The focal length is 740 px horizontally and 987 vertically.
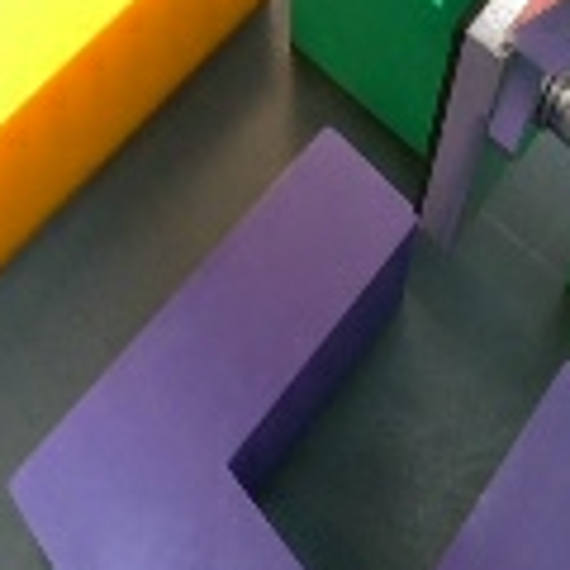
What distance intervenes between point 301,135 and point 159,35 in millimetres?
49

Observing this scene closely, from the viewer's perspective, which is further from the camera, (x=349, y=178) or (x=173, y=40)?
(x=173, y=40)

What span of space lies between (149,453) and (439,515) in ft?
0.236

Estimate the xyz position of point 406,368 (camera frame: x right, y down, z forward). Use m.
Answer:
(0.031, 0.016, 0.198)

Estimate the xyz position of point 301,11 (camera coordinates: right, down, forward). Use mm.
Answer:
(5, -64, 227)

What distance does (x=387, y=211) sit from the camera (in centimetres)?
17.9

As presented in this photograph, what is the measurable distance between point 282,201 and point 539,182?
85 millimetres

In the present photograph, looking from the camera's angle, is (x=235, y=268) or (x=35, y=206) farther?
(x=35, y=206)

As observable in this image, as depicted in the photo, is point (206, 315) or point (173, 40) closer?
point (206, 315)

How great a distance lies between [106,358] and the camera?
0.197 metres

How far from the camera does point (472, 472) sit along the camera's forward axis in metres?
0.188

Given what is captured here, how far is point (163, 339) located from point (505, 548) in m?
0.077

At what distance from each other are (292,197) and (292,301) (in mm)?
21

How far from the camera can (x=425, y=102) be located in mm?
209

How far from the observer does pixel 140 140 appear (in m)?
0.224

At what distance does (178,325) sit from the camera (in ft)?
0.549

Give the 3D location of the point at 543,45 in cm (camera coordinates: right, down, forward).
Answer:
(3.5, -2.4, 10.0)

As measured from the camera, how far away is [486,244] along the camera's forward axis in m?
0.212

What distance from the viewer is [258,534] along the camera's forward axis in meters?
0.151

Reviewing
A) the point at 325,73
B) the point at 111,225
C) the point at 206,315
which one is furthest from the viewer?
the point at 325,73

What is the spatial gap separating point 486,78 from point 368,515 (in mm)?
100

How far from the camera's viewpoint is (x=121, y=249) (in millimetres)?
210

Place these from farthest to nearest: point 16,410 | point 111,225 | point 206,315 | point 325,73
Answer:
point 325,73, point 111,225, point 16,410, point 206,315
